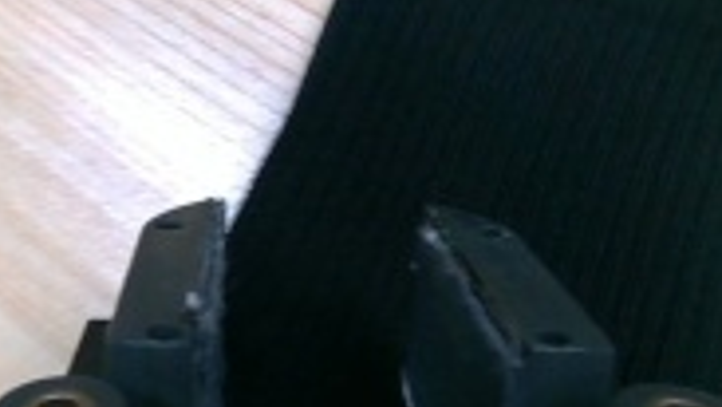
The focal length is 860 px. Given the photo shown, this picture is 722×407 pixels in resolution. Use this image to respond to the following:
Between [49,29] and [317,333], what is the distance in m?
0.074

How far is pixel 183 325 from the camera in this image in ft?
0.241

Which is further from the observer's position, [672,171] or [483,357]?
[672,171]

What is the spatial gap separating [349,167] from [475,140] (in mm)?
21

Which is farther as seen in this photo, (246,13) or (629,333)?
(246,13)

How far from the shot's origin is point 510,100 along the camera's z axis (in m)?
0.144

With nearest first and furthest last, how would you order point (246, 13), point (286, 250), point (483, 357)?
point (483, 357) → point (286, 250) → point (246, 13)

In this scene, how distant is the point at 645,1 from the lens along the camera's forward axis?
0.157 m

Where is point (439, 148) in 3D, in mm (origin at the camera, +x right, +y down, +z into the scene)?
(12, -9, 139)

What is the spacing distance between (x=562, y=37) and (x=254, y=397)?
83 mm

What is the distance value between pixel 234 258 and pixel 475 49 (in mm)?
56

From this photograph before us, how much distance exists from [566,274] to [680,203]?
0.91 inches

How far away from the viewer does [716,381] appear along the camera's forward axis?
126mm

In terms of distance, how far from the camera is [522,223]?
134 millimetres

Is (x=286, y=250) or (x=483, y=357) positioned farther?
(x=286, y=250)

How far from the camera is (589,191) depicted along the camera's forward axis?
0.453 ft

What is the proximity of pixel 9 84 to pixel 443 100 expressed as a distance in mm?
71

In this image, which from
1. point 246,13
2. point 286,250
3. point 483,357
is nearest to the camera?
point 483,357

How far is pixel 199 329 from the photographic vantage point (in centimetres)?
7.5

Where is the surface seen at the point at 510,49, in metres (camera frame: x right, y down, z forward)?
(0.024, -0.026, 0.149)

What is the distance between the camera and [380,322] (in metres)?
0.117

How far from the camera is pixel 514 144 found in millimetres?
141

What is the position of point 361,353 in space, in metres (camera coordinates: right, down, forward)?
(0.000, 0.019, 0.111)
